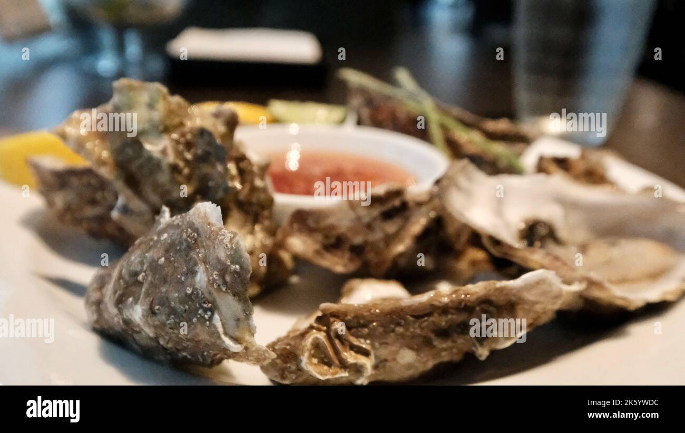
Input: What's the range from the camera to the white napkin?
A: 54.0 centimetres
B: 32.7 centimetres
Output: A: 54.0 centimetres
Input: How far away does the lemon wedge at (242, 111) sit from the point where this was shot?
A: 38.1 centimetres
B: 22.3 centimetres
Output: A: 38.1 centimetres
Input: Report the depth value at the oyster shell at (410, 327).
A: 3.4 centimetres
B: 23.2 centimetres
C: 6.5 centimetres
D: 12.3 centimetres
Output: B: 23.2 centimetres
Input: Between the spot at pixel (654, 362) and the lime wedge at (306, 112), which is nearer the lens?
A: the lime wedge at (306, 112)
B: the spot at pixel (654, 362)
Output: B: the spot at pixel (654, 362)
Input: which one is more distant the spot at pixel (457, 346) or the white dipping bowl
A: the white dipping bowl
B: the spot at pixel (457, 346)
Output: A: the white dipping bowl
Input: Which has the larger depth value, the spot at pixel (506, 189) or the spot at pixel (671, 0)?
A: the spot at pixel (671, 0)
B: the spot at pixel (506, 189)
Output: A: the spot at pixel (671, 0)
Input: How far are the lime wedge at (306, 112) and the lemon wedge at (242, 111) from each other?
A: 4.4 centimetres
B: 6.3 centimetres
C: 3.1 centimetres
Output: C: 3.1 centimetres
